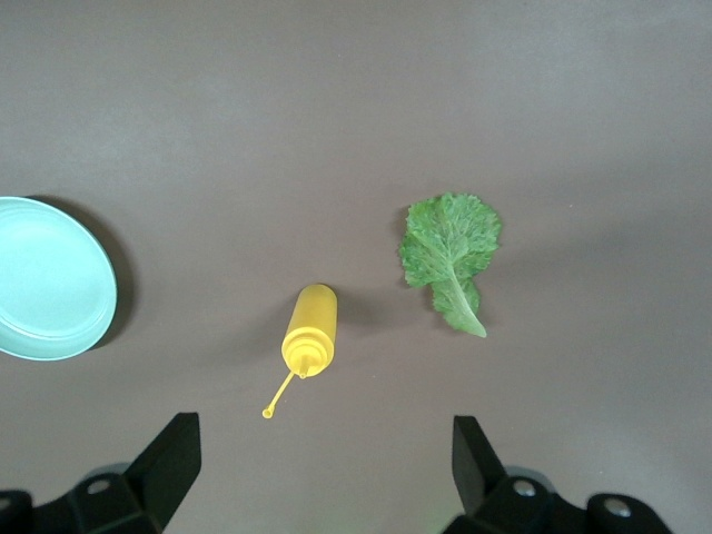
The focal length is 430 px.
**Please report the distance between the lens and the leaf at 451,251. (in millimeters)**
It's roughly 486 mm from the lens.

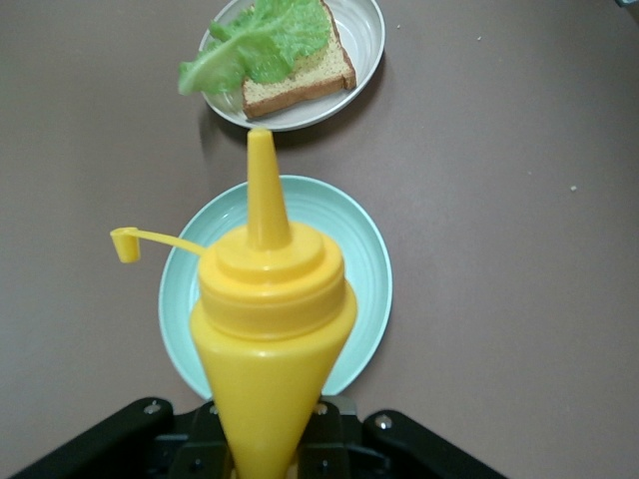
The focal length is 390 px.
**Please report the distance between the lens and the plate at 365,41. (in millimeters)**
It's roughly 386 mm from the lens.

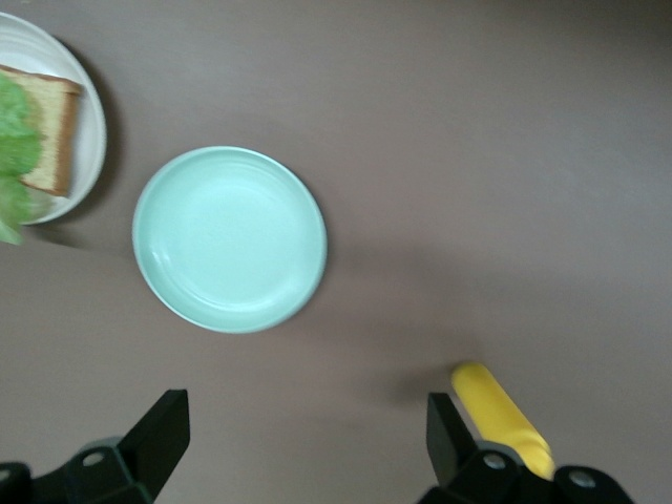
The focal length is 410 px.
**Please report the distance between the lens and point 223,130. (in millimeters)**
It's roughly 425 mm from the lens.

